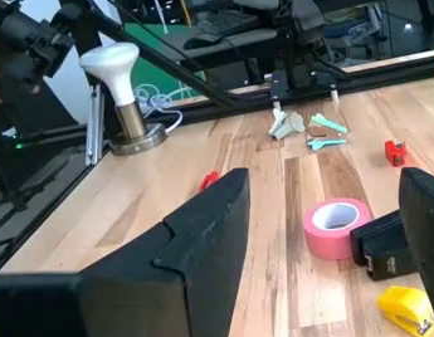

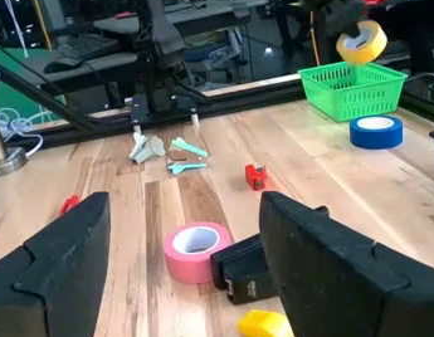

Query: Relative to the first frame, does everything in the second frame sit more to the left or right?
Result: Left
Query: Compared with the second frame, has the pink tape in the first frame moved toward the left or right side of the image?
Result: Right
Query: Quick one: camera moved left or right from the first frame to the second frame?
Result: Right
